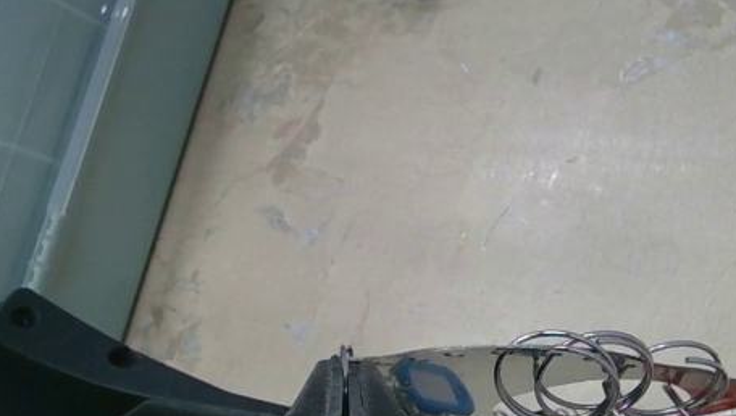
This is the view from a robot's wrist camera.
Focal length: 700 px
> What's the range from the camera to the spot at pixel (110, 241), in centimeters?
55.8 centimeters
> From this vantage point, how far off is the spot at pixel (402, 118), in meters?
0.492 meters
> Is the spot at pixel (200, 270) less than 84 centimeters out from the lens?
yes
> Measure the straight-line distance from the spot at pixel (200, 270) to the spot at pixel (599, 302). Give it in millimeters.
318 millimeters
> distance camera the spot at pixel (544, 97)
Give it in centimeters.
43.6 centimeters
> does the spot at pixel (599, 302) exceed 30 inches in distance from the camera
no
